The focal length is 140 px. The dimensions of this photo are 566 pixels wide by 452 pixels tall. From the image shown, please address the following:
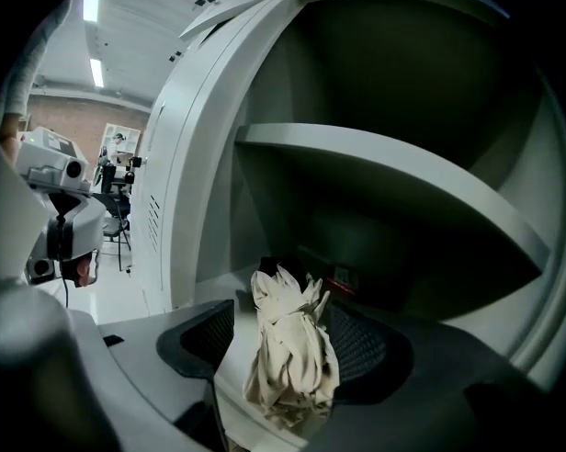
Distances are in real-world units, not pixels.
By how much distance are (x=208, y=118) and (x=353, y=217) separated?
0.413 meters

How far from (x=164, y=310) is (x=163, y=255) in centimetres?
9.0

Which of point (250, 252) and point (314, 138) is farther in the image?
point (250, 252)

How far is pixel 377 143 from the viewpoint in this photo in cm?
7.3

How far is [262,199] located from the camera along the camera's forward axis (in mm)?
226

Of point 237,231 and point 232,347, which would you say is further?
point 237,231

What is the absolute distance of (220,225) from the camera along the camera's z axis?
6.91 inches

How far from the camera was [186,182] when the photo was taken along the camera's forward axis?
0.308 feet

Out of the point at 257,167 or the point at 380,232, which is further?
the point at 380,232

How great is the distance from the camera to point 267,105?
0.150 m

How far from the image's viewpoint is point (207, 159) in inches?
3.89

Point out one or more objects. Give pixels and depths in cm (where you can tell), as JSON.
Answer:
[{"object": "bunched beige cloth", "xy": [289, 357]}, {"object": "open locker", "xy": [384, 160], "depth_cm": 7.3}, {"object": "red label", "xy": [343, 275], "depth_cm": 32.2}]

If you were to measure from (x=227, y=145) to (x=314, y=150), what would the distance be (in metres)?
0.100

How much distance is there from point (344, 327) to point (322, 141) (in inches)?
4.78

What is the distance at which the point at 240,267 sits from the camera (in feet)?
0.797

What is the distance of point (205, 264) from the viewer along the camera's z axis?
173 millimetres

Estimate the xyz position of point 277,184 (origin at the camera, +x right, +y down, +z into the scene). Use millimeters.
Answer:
(-9, -74, 241)

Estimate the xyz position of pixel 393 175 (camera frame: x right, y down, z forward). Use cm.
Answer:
(8.9, -4.1, 9.1)
